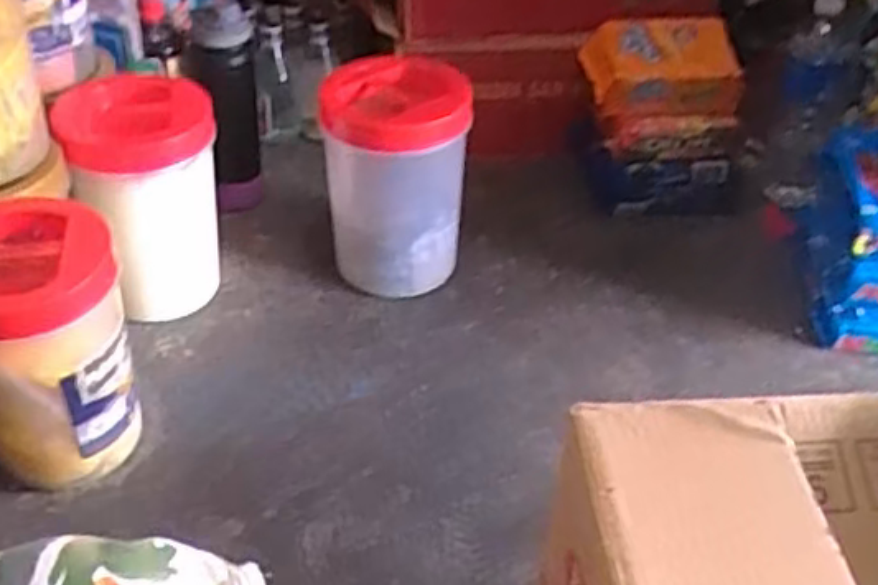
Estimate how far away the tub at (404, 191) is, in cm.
116.3
